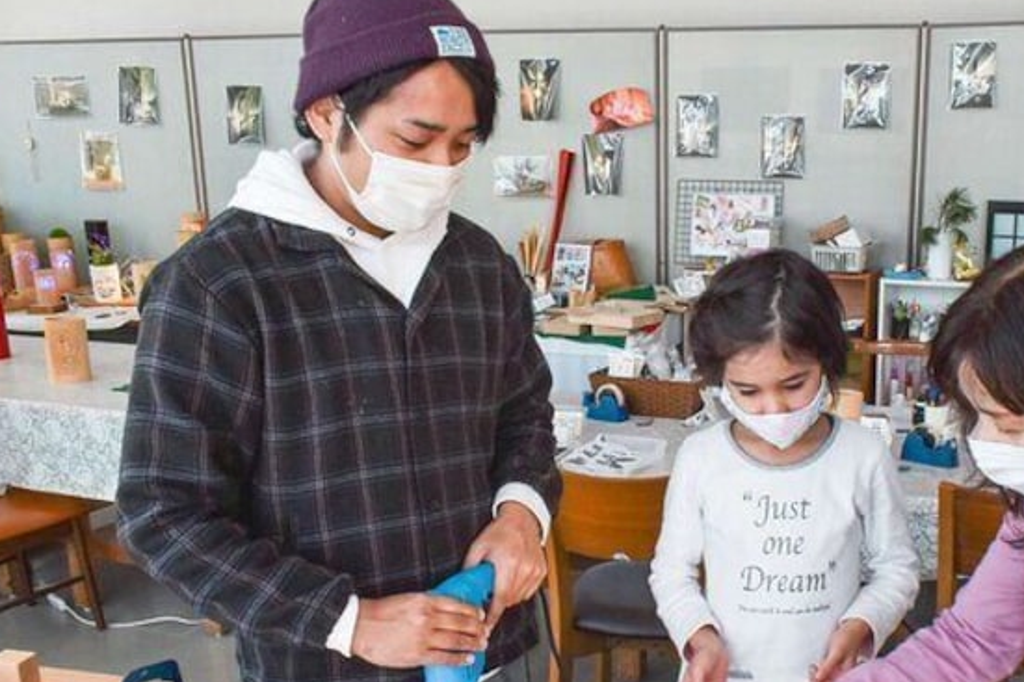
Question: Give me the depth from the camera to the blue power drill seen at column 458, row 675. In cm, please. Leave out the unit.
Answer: 139.1

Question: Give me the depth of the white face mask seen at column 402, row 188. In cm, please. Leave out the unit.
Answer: 145.0

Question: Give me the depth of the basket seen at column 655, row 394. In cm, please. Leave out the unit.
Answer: 309.0

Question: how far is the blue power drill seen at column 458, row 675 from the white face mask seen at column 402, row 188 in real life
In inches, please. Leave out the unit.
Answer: 17.7

